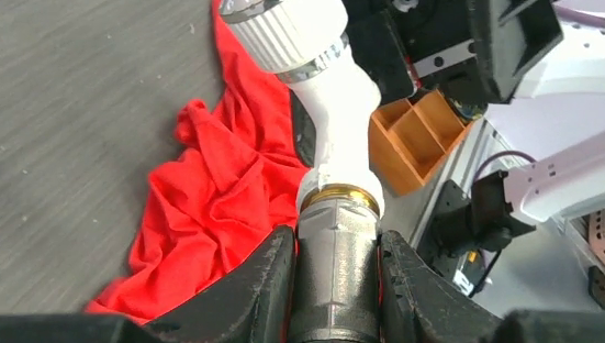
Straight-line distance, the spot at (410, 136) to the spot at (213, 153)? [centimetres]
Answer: about 33.4 centimetres
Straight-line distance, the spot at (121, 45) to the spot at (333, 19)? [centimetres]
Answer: about 43.1 centimetres
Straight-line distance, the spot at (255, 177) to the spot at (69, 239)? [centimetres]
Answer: about 17.6 centimetres
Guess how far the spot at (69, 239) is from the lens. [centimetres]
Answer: about 42.5 centimetres
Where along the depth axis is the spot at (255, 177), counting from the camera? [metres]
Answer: about 0.491 metres
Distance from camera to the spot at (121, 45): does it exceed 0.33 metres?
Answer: yes
